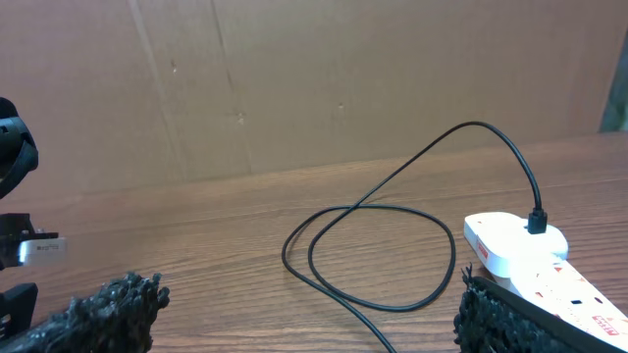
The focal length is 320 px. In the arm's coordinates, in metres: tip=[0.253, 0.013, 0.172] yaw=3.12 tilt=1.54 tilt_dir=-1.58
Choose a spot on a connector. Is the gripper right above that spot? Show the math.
Connector: at (537, 219)
Where the gripper would land: below the image
Gap right in the image ≈ 0.186 m
Gap up in the image ≈ 0.168 m
Image right, in the arm's axes = (cos(yaw), sin(yaw)) = (cos(3.12), sin(3.12)) = (-1.000, 0.022)
Image up, in the arm's axes = (-sin(yaw), cos(yaw)) = (-0.022, -1.000)
Move = gap right × image right + gap up × image up = 0.186 × (-1.000, 0.022) + 0.168 × (-0.022, -1.000) = (-0.190, -0.164) m
New position = tip + move = (0.253, 0.013) + (-0.190, -0.164) = (0.063, -0.151) m
Distance to move = √((-0.190)² + (-0.164)²) = 0.251 m
Lined up (within 0.02 m)? 0.251 ≥ 0.02, so no
